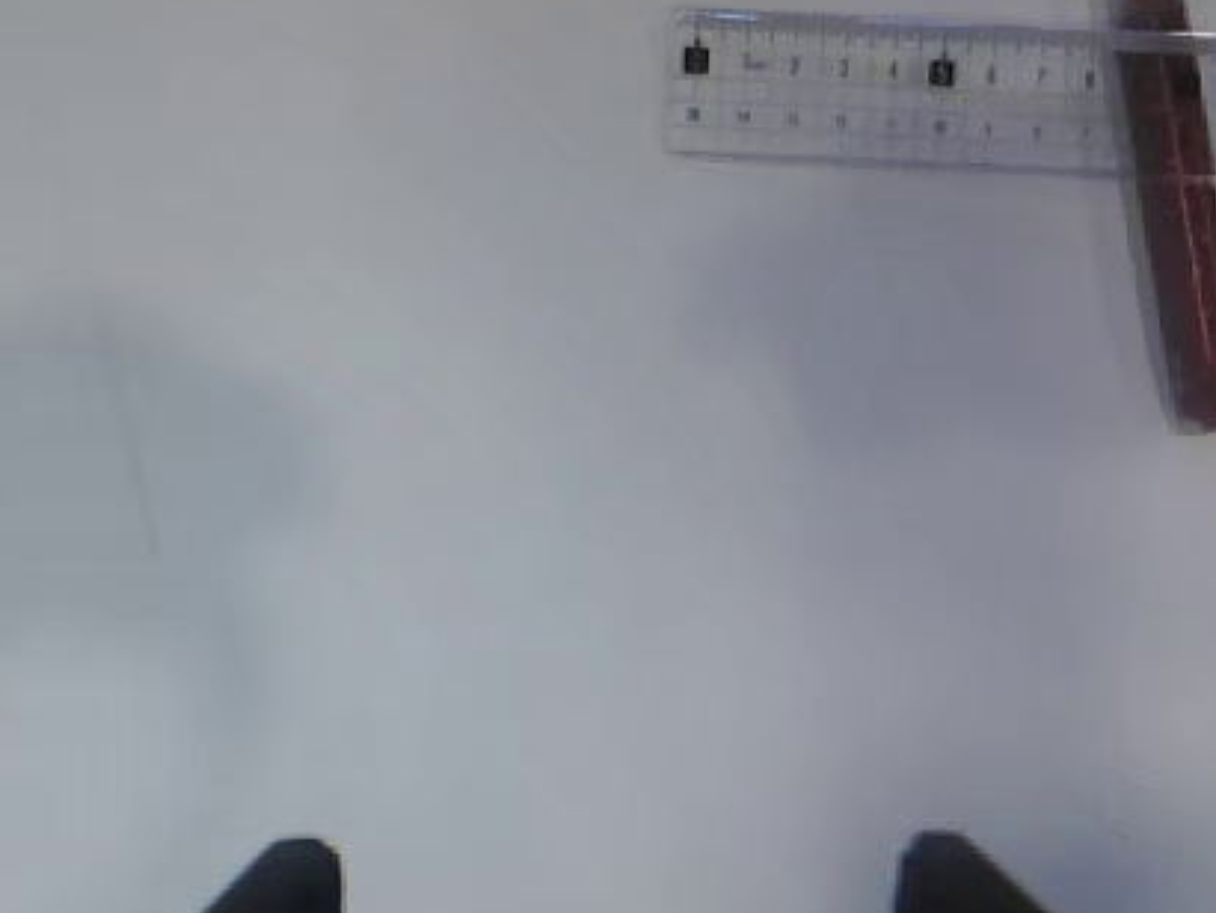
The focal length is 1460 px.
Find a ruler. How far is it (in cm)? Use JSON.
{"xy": [763, 84], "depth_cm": 29.9}
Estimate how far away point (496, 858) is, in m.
0.296
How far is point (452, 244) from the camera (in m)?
0.292
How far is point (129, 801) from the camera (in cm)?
28.4
